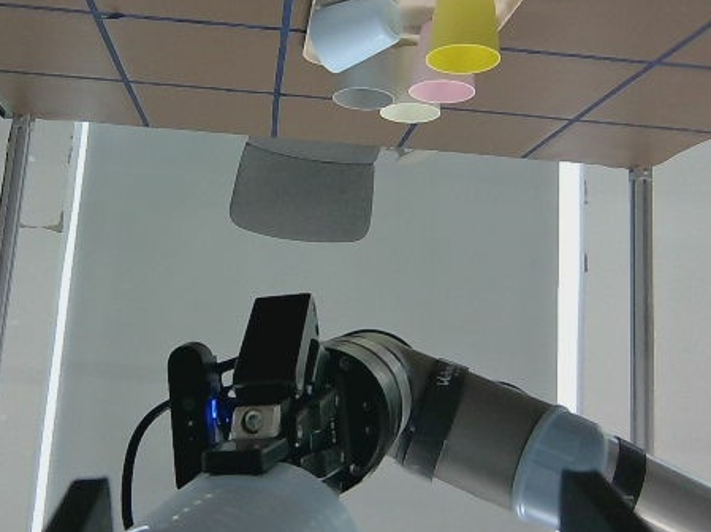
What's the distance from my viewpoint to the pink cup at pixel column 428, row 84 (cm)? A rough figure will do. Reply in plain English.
In this image, the depth of the pink cup at pixel column 428, row 84 is roughly 86 cm.
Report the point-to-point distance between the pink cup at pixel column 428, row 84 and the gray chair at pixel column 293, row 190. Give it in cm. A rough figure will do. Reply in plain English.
The gray chair at pixel column 293, row 190 lies at a distance from the pink cup at pixel column 428, row 84 of about 124 cm.
